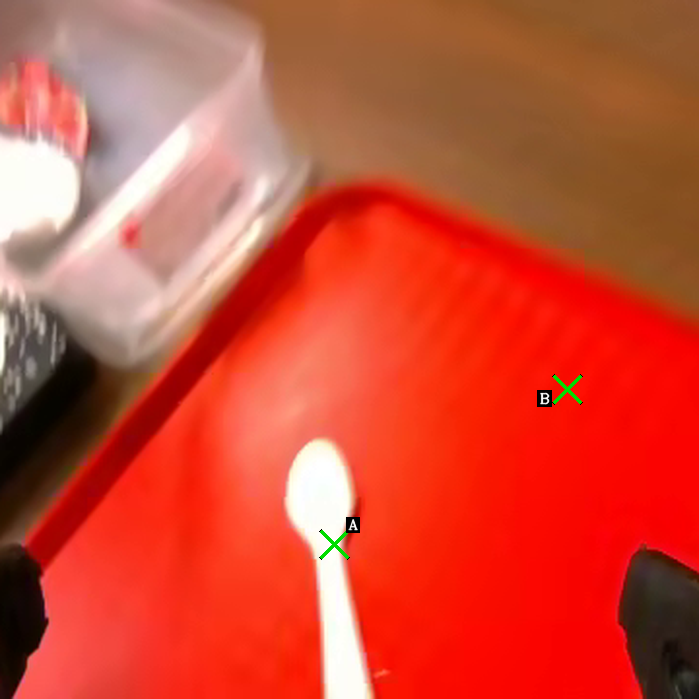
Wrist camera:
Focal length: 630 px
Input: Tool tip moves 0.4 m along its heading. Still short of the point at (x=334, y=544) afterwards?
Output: No
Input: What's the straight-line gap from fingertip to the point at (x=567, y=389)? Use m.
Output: Roughly 0.258 m
